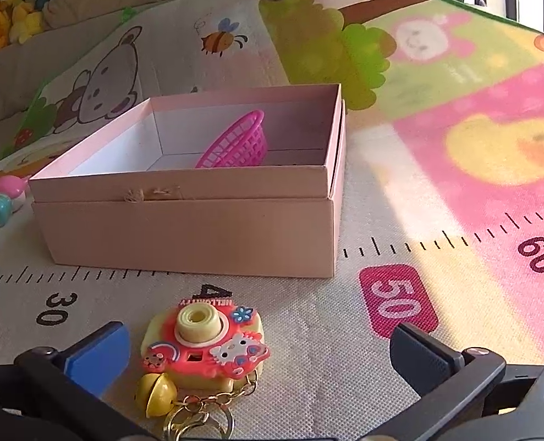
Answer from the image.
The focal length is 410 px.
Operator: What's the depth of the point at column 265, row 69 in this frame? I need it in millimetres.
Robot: Around 543 millimetres.
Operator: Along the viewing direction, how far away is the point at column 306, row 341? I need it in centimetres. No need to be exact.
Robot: The depth is 19 centimetres.
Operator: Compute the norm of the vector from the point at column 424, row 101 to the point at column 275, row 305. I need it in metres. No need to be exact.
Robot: Looks like 0.31 metres.
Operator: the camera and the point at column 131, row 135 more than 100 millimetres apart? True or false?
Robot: true
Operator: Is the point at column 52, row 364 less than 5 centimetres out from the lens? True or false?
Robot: false
